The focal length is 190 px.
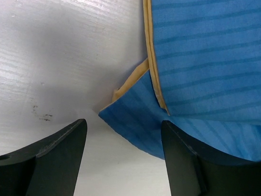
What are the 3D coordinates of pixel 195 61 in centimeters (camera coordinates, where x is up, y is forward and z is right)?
(3.0, 15.1, 5.2)

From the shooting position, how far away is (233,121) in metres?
0.169

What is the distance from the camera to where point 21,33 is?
0.114 meters

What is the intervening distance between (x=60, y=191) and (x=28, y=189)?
0.110 ft

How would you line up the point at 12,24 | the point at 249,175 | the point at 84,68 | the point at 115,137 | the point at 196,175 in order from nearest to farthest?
1. the point at 249,175
2. the point at 196,175
3. the point at 12,24
4. the point at 84,68
5. the point at 115,137

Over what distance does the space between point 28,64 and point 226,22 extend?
0.153 m

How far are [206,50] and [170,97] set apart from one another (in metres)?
0.048

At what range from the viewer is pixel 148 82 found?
0.149 m

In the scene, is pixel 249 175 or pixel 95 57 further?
pixel 95 57

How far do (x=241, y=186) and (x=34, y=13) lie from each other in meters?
0.131

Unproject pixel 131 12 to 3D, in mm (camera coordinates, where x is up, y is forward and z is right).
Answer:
(59, 129, 1)

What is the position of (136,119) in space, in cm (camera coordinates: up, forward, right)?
(-1.8, 15.9, 0.5)

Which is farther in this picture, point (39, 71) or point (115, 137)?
point (115, 137)

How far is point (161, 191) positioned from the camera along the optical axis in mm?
211

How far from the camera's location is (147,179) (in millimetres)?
199

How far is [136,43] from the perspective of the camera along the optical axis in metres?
0.139

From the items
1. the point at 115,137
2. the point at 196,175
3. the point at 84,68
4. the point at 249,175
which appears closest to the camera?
the point at 249,175

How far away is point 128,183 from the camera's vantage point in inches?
7.53

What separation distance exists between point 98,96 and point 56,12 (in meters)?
0.063

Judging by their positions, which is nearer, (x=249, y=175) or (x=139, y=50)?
(x=249, y=175)

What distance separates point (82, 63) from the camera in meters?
0.132

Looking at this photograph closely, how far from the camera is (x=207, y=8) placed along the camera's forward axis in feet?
0.472

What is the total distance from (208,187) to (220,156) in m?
0.019
